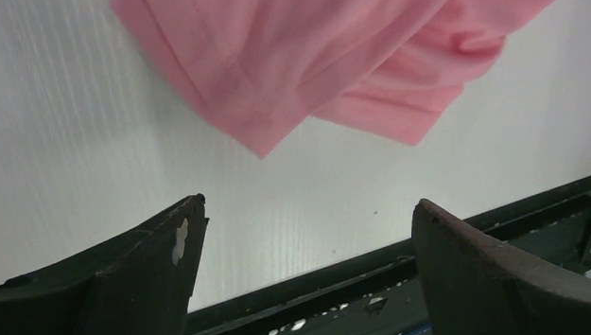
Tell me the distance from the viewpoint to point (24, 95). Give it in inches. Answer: 6.1 inches.
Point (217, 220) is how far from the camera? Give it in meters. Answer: 0.216 meters.
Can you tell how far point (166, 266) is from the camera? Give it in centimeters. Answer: 11.2 centimeters.
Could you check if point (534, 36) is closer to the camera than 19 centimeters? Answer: No.
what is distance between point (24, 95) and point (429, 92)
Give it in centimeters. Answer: 19.2 centimeters.
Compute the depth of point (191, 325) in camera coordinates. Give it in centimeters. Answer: 24.3 centimeters.
